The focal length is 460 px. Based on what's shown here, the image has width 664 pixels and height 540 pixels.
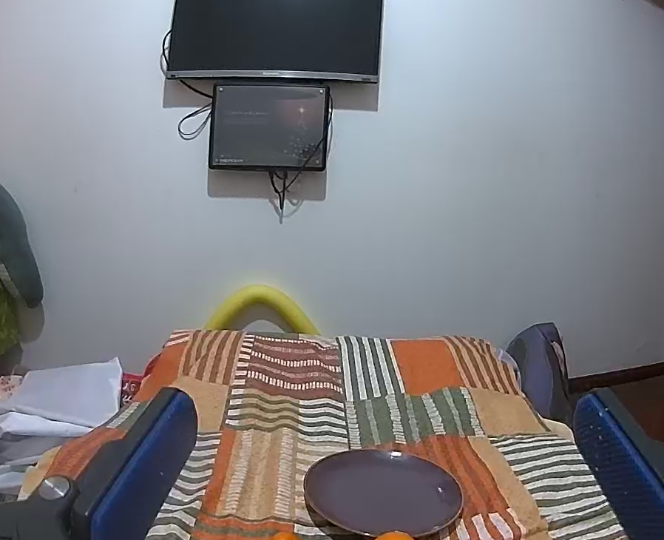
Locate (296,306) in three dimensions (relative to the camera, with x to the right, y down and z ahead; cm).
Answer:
(-12.8, 13.2, 164.7)

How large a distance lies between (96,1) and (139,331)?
50.22 inches

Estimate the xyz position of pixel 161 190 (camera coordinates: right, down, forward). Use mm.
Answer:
(-611, -277, 1524)

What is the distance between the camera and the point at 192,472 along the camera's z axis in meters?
0.537

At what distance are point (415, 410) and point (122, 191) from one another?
1.294 m

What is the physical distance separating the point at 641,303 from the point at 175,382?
2.105 meters

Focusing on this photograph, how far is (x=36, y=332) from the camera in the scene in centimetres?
156.8

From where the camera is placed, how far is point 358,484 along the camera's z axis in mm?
537

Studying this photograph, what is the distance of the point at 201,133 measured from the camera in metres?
1.500

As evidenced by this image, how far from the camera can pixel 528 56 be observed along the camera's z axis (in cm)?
154.8

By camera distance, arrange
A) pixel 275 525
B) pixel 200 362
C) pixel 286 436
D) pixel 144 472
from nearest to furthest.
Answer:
pixel 144 472 → pixel 275 525 → pixel 286 436 → pixel 200 362

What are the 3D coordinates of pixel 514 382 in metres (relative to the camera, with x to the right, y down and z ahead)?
(0.355, 0.226, 0.829)

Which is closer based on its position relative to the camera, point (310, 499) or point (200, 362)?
point (310, 499)

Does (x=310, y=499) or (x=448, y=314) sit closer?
(x=310, y=499)

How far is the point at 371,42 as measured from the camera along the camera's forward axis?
4.676 feet

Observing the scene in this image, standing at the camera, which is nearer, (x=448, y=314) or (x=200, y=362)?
(x=200, y=362)

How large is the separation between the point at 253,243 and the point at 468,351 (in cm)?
93.7

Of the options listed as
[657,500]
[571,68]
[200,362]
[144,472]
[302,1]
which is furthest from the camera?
[571,68]

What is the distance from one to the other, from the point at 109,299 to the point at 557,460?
1555 millimetres

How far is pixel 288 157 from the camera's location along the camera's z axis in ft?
4.833

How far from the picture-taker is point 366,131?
61.25 inches

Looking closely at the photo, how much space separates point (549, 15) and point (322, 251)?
1.352 m

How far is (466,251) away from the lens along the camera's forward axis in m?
1.690
